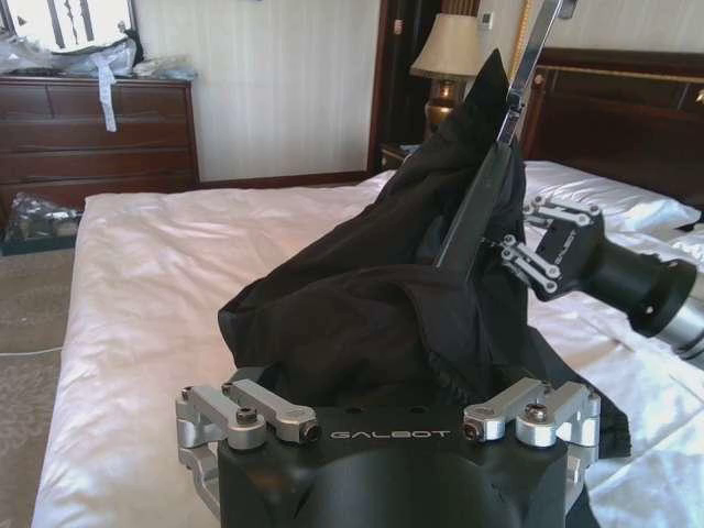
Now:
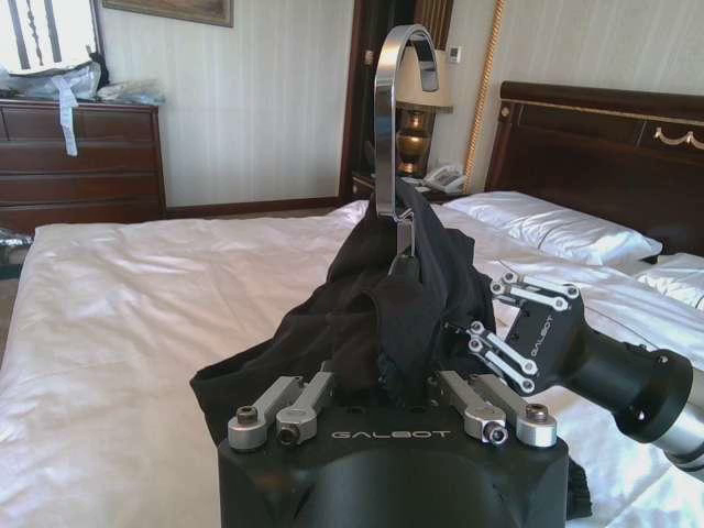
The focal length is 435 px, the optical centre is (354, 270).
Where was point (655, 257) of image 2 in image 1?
[691, 226]
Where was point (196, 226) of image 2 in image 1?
[232, 195]
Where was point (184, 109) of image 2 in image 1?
[215, 84]
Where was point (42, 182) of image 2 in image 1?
[84, 157]
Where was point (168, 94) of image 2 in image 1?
[200, 68]
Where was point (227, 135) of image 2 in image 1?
[256, 110]
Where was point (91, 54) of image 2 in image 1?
[126, 30]
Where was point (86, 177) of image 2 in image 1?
[124, 152]
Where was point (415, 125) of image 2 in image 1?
[445, 96]
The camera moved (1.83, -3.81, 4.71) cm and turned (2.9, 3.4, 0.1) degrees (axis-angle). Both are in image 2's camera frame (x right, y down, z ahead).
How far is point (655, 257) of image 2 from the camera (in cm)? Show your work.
In image 1: (691, 226)
Lens distortion: small
Corrected for the turn = (691, 226) rotated by (-2.9, -3.4, -0.1) degrees = (650, 249)
Shift in y = 249 - 257 = -8 px, too small to triangulate
Depth by eye ≈ 170.9 cm
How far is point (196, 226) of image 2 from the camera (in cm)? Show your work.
In image 1: (232, 195)
Lens distortion: small
Corrected for the turn = (232, 195) rotated by (-2.9, -3.4, -0.1) degrees = (205, 217)
Shift in x = 205 - 196 = 9 px, too small to triangulate
Depth by eye ≈ 153.0 cm
